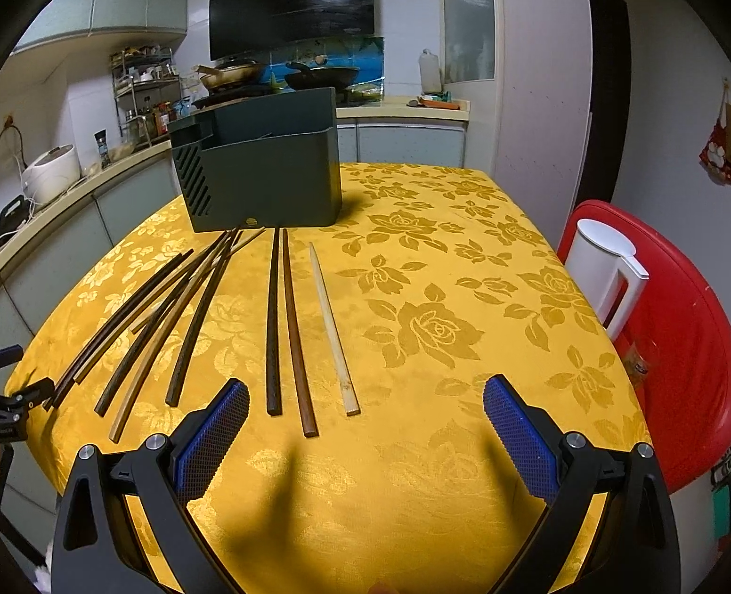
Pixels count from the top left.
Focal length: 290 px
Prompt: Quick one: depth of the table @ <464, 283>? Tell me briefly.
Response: 24.5 cm.

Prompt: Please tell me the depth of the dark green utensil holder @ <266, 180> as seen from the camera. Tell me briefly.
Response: About 30.1 cm from the camera.

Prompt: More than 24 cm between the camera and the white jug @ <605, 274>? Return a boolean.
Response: True

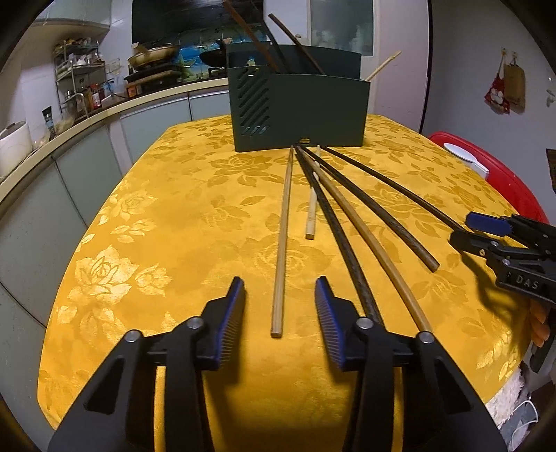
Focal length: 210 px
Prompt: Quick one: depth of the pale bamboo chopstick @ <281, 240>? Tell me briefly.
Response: 16.0 cm.

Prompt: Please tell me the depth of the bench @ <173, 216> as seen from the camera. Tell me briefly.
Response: About 18.8 cm from the camera.

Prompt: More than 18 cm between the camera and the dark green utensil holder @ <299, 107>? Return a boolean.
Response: True

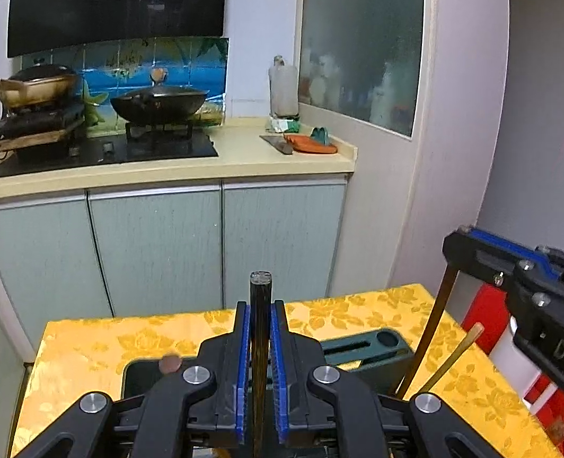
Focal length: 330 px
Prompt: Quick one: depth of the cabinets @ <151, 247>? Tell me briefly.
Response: 86.9 cm.

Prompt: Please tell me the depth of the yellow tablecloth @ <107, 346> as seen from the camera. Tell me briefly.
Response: About 38.8 cm from the camera.

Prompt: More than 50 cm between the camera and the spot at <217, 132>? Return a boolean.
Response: True

